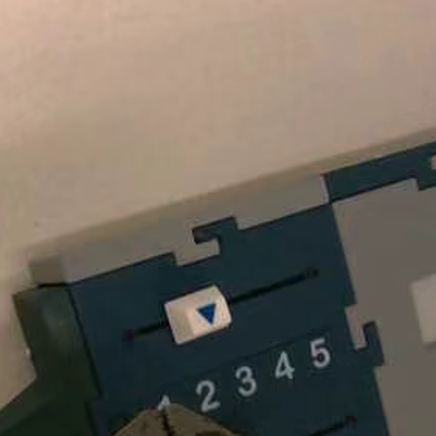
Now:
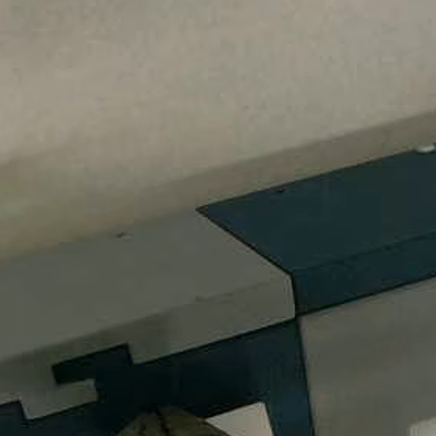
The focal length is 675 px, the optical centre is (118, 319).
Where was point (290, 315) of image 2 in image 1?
[326, 201]
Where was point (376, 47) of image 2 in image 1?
[332, 103]
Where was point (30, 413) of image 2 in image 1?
[179, 261]
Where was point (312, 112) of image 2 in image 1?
[299, 144]
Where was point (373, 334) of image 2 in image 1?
[376, 216]
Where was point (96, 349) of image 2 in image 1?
[216, 219]
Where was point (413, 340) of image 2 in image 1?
[400, 221]
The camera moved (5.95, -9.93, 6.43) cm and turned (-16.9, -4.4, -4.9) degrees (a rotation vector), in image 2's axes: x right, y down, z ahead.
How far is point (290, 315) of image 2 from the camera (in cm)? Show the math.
Same point in image 1: (326, 201)
Lens distortion: small
Without the rotation = (326, 201) rotated by (16.9, 4.4, 4.9) degrees = (429, -5)
Shift in y = -5 - 315 = -320 px
Pixels from centre = -5 - 319 = -324 px
Depth = (focal length * move down - pixels from centre * move ahead) / shift = (675 * (-9.93) - (-324) * 6.43) / (-320) = (-6702.75 - (-2083.32)) / (-320) = -4619.43 / (-320) = 14.4 cm
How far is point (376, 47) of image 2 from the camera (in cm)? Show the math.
Same point in image 1: (332, 103)
Lens distortion: small
Without the rotation = (332, 103) rotated by (16.9, 4.4, 4.9) degrees = (461, -132)
Shift in y = -132 - 47 = -179 px
Pixels from centre = -132 - 319 = -451 px
Depth = (focal length * move down - pixels from centre * move ahead) / shift = (675 * (-9.93) - (-451) * 6.43) / (-179) = (-6702.75 - (-2899.93)) / (-179) = -3802.82 / (-179) = 21.2 cm
